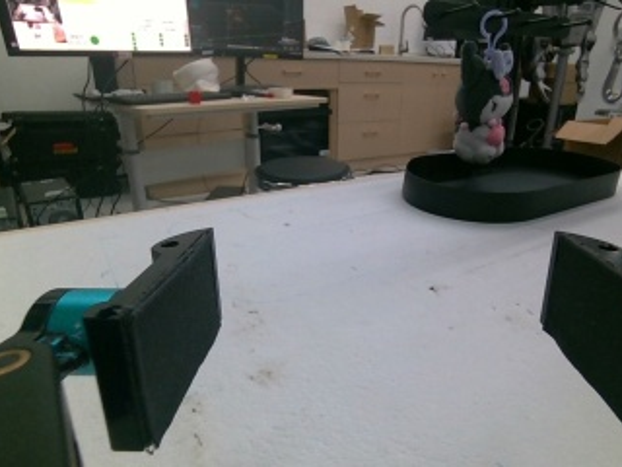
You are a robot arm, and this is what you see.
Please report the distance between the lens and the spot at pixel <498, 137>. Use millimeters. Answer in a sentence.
The spot at pixel <498, 137> has a depth from the camera of 495 mm.
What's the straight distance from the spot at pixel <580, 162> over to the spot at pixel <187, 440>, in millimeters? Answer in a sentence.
The 3D distance between the spot at pixel <580, 162> and the spot at pixel <187, 440> comes to 569 mm.
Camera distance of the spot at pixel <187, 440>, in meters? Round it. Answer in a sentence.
The distance between the lens and the spot at pixel <187, 440> is 0.16 m.
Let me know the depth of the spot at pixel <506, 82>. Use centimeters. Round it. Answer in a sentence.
From the viewpoint of this photo, the spot at pixel <506, 82> is 46 cm away.
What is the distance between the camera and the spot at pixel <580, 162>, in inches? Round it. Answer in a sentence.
From the viewpoint of this photo, the spot at pixel <580, 162> is 21 in away.
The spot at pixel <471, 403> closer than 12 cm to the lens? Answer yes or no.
no
